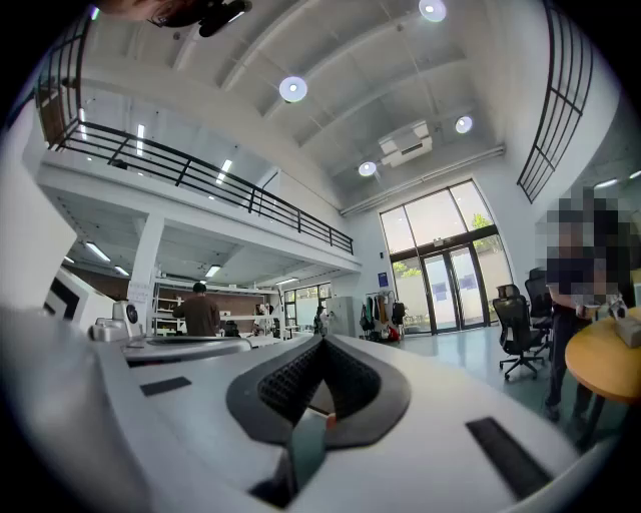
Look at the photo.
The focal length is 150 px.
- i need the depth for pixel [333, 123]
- Pixel [333, 123] sits about 3527 millimeters away.
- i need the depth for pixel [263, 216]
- Pixel [263, 216] sits about 3246 millimeters away.
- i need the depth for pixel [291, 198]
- Pixel [291, 198] sits about 3943 millimeters away.
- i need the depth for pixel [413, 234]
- Pixel [413, 234] sits about 4588 millimeters away.
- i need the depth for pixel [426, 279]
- Pixel [426, 279] sits about 4137 millimeters away.
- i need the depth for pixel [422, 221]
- Pixel [422, 221] sits about 4460 millimeters away.
